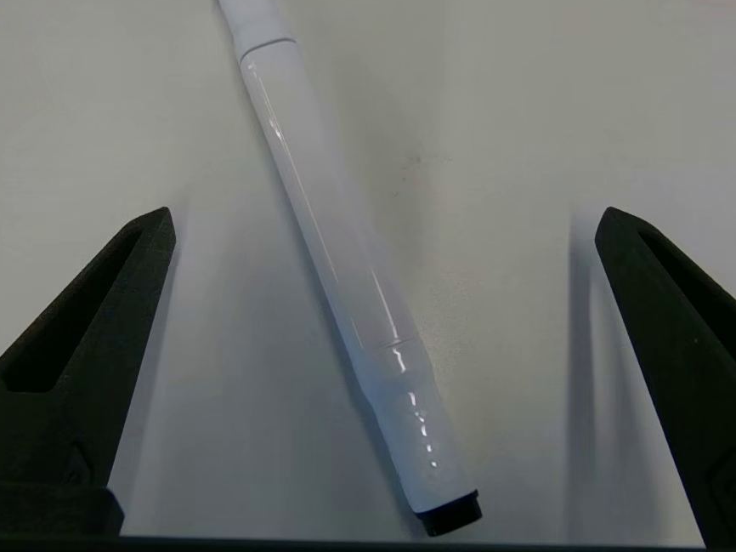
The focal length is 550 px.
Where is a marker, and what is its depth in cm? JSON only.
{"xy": [375, 323], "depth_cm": 12.1}
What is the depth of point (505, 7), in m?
0.174
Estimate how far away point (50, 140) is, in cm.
15.2
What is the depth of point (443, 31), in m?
0.170
